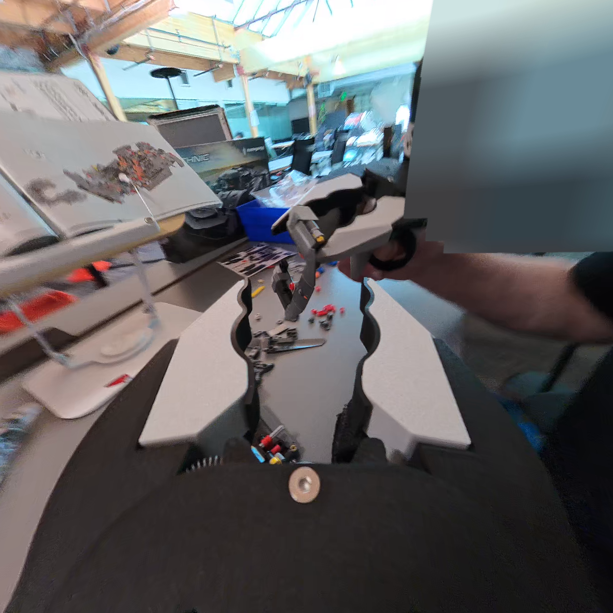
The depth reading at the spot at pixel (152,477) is 5.4 centimetres.
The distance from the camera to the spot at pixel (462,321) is 36.6 centimetres.
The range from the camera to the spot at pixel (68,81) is 41.1 centimetres.
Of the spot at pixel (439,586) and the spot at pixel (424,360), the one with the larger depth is the spot at pixel (424,360).
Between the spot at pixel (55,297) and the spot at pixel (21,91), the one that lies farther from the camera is the spot at pixel (55,297).
